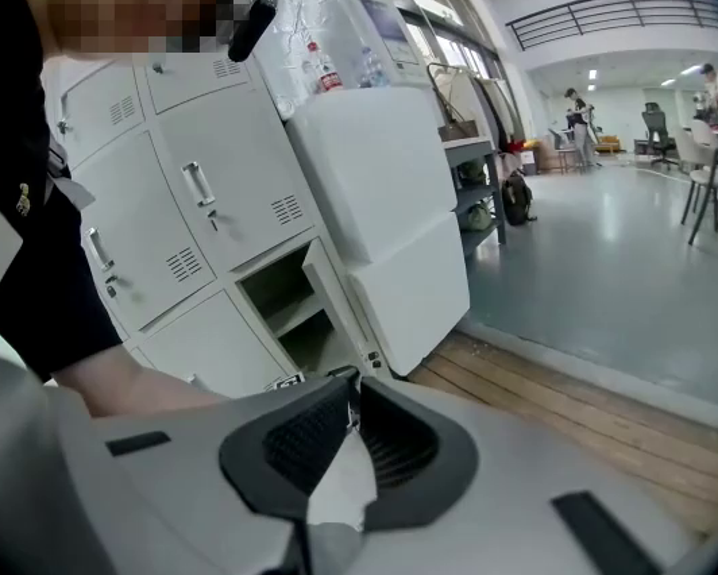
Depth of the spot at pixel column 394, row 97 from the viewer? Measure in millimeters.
It's about 510 mm away.

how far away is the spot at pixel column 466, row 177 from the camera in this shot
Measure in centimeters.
Approximately 144.5 cm.

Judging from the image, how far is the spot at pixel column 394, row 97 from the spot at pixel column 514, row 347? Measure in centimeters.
~108.8 cm

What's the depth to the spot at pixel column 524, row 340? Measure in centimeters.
Depth: 74.2 cm.

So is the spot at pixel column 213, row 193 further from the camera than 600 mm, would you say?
no

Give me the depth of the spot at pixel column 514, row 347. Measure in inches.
Around 30.5 in.

